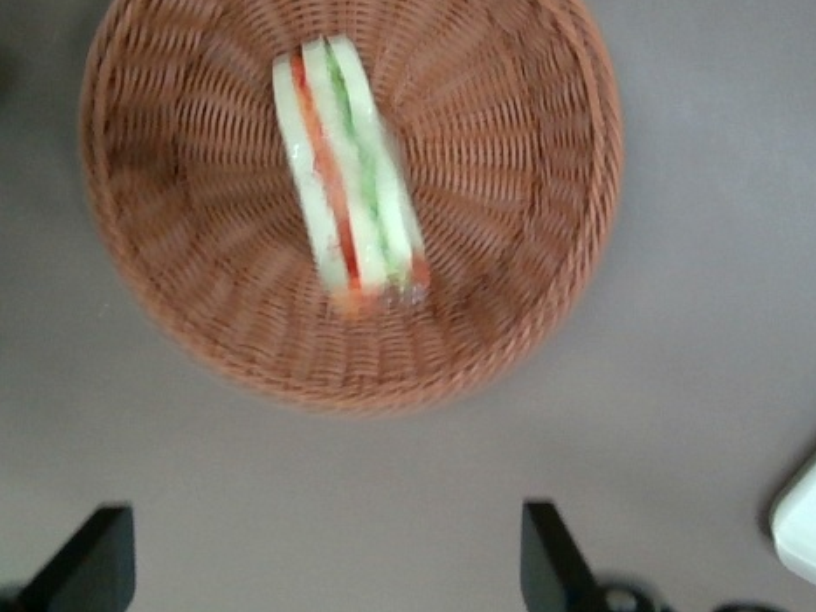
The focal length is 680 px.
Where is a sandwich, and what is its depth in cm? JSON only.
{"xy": [346, 184], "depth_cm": 33.2}
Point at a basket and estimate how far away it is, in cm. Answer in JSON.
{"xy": [516, 76], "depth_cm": 39.9}
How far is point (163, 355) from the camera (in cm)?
44.9
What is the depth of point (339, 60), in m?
0.357
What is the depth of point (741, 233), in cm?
42.5
